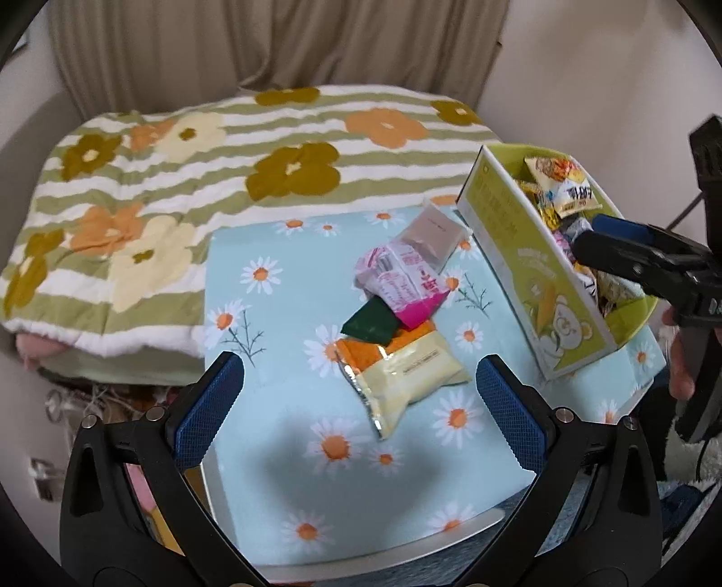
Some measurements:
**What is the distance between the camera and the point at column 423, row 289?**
0.299 m, roughly.

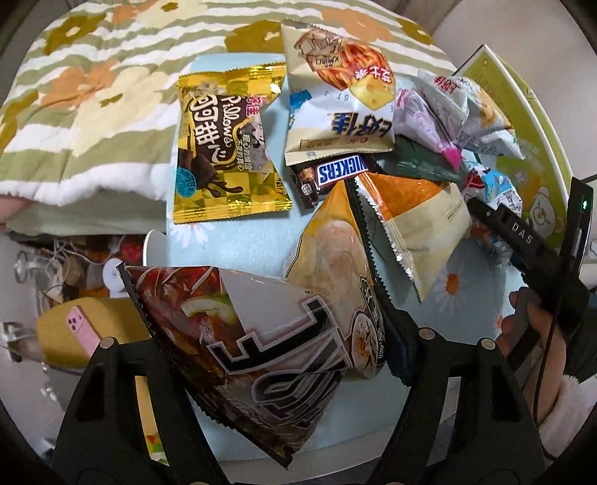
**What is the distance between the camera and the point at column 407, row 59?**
0.599 m, roughly.

